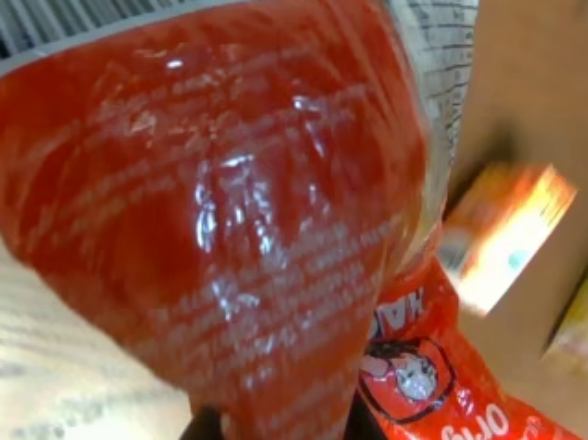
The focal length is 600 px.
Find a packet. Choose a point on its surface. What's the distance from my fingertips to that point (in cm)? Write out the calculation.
Where the fingertips would meet: at (270, 381), depth ≈ 9.5 cm
Packet: at (507, 213), depth ≈ 30.3 cm
Forward = object depth - fingertip depth = 30.3 - 9.5 = 20.8 cm
Right of the fingertips ≈ 11.8 cm
Down from the fingertips ≈ -1.1 cm
Total distance = √(forward² + right² + down²) = √(20.8² + 11.8² + (-1.1)²) = 23.9 cm
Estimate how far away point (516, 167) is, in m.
0.32
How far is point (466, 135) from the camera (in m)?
0.35
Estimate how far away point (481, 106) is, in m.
0.35
